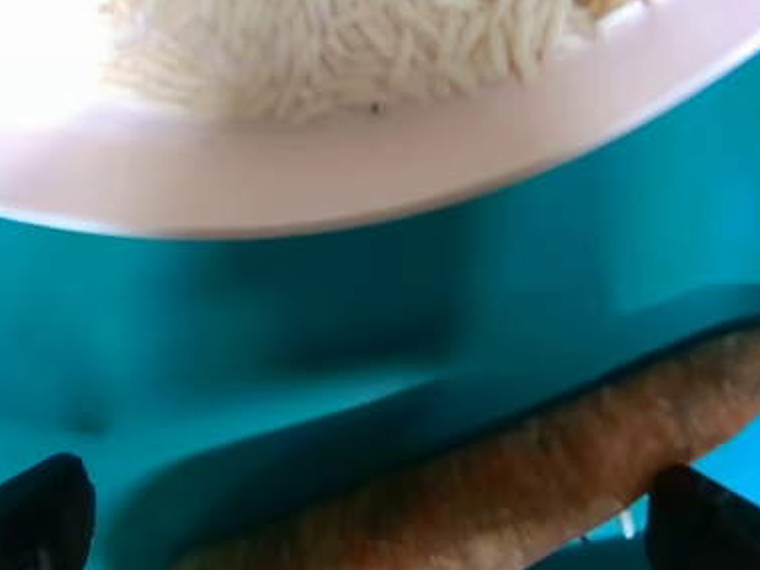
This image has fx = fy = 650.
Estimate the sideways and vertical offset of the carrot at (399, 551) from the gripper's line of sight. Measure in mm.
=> 5 mm right, 10 mm down.
